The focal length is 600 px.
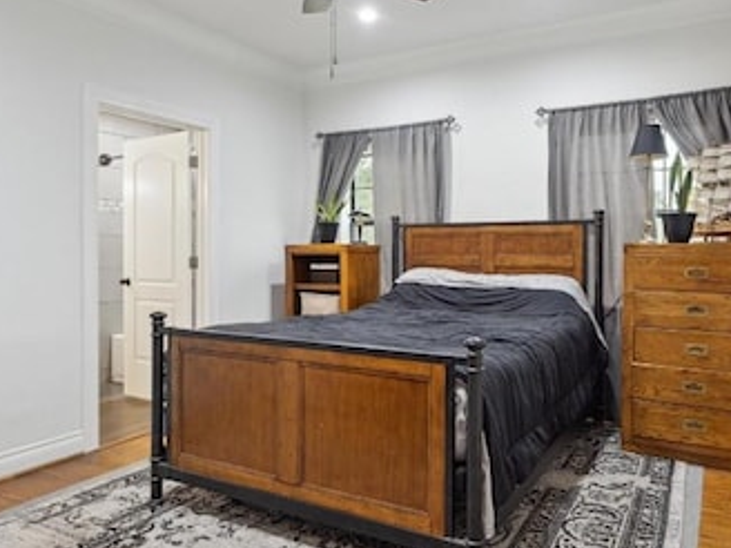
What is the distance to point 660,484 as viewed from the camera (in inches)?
111

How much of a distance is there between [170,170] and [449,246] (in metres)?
2.18

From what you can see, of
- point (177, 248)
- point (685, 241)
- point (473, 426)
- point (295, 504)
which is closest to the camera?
point (473, 426)

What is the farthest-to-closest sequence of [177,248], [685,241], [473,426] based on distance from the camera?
1. [177,248]
2. [685,241]
3. [473,426]

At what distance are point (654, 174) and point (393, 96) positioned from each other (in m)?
2.14

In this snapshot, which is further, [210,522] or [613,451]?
[613,451]

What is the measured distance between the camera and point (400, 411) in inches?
83.3

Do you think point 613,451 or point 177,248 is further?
point 177,248

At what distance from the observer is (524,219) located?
4208 millimetres

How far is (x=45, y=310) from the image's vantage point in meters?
3.44

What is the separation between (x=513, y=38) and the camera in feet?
13.7

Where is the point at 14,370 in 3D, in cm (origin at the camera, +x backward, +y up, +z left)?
(-331, -50, 183)

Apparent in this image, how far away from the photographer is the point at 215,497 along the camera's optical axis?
9.27 feet

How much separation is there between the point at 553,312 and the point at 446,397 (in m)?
1.79

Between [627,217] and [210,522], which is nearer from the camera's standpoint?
[210,522]

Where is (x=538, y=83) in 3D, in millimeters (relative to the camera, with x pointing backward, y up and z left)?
(-4149, 1374, -1254)

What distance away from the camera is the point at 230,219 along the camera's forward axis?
15.3 ft

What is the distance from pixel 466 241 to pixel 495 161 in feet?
2.09

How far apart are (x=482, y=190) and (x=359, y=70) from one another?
1.50 metres

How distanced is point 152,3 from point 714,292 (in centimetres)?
375

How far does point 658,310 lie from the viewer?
124 inches

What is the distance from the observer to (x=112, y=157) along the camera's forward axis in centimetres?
557

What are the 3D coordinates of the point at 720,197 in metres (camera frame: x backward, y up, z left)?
(-3.13, 0.43, -1.97)
